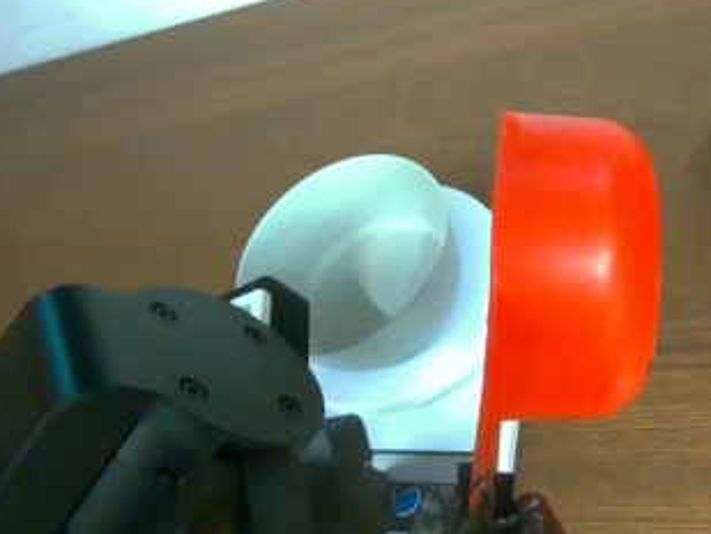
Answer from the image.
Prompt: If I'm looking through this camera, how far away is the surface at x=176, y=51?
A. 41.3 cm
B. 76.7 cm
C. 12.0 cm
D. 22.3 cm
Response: B

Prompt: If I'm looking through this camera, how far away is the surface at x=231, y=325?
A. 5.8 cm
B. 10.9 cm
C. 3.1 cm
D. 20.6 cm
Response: D

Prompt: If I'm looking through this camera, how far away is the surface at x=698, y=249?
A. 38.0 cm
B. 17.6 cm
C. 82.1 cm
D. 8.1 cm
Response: A

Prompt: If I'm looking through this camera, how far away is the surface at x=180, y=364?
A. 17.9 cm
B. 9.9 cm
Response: A

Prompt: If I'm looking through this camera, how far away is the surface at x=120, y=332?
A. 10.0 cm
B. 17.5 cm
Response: B

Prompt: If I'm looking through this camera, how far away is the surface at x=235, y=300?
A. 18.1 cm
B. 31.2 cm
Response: B

